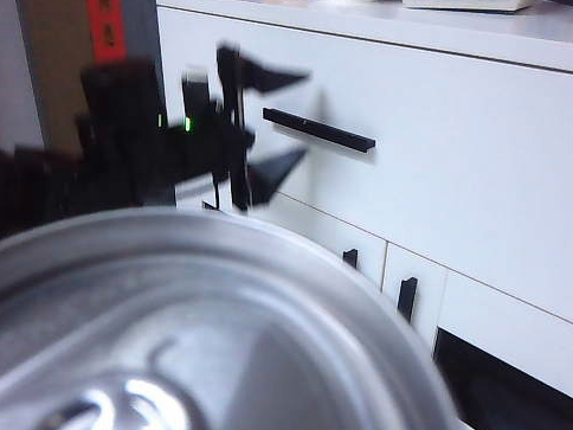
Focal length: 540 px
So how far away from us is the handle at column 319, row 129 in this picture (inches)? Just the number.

22.5

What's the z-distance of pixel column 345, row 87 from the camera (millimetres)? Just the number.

545

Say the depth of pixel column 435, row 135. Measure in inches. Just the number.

19.2

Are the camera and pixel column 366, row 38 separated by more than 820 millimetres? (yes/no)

No.

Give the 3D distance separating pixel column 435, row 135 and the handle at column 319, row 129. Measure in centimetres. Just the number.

13.0

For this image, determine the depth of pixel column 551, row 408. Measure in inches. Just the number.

19.1

